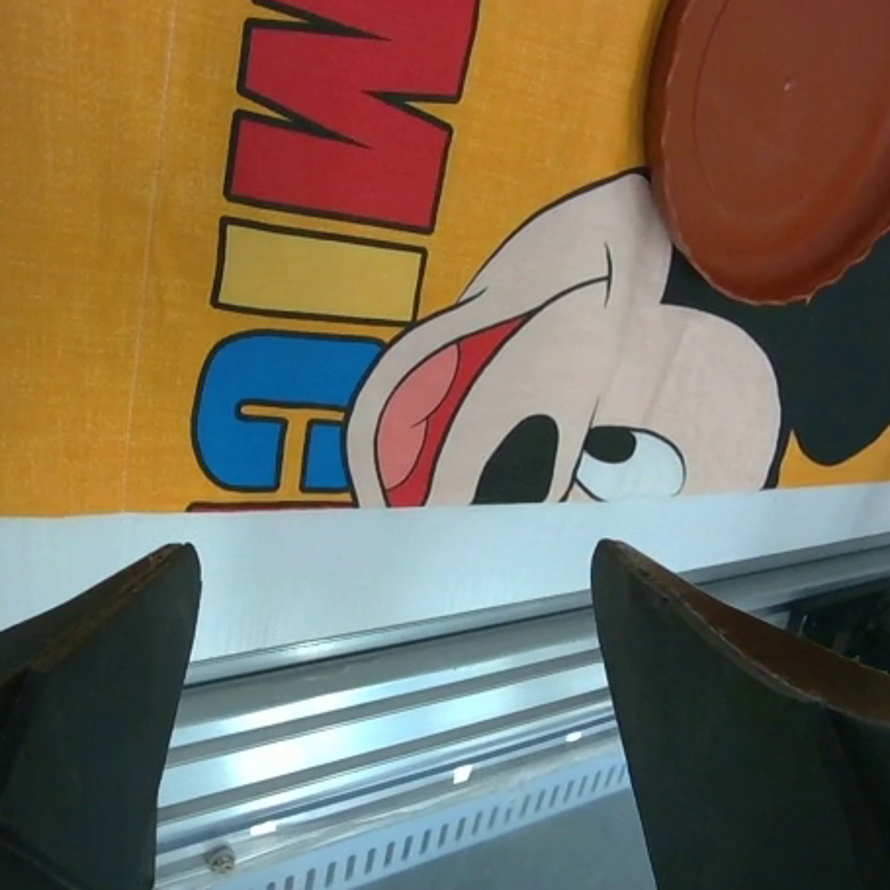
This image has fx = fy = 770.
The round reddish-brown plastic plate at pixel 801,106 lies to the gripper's right.
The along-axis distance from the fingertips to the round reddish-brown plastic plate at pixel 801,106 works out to 9.2 inches.
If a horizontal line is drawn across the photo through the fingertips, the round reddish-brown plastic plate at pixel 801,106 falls above it.
